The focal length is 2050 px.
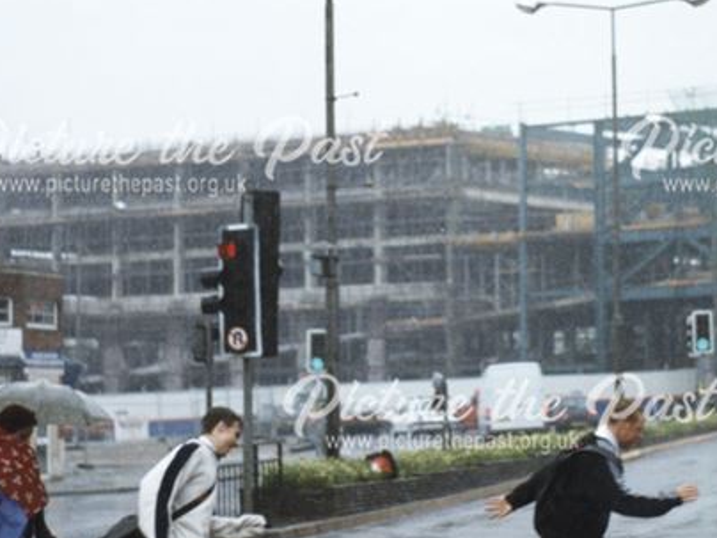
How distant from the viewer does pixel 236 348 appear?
907 inches

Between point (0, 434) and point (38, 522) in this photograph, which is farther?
point (38, 522)

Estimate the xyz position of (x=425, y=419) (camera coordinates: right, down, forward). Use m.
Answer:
(2.43, 5.48, 75.05)

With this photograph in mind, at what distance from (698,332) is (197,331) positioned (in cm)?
1919

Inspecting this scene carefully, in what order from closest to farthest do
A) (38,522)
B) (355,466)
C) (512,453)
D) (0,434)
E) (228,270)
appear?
(0,434) < (38,522) < (228,270) < (355,466) < (512,453)

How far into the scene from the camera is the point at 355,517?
30.8 meters

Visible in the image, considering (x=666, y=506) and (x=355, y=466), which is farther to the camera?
(x=355, y=466)

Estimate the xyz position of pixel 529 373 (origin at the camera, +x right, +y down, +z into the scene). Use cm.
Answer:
(636, 389, 7625)

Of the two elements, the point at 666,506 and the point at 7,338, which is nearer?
the point at 666,506

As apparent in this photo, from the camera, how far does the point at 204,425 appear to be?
12400 mm

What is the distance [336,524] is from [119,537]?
711 inches

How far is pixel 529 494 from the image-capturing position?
37.0ft

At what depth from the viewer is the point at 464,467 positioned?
37051 mm

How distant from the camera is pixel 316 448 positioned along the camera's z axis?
58.2 meters

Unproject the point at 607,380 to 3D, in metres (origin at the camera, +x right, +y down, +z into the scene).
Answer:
(7.82, 3.51, 64.27)

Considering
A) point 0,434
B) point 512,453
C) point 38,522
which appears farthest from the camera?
point 512,453

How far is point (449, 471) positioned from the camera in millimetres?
36098

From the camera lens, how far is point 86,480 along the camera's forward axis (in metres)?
49.8

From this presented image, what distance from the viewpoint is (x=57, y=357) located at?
67.8m

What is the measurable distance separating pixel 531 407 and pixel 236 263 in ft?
152

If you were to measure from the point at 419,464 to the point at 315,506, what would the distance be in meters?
5.55

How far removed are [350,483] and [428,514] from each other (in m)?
2.06

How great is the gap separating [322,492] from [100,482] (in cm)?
1927
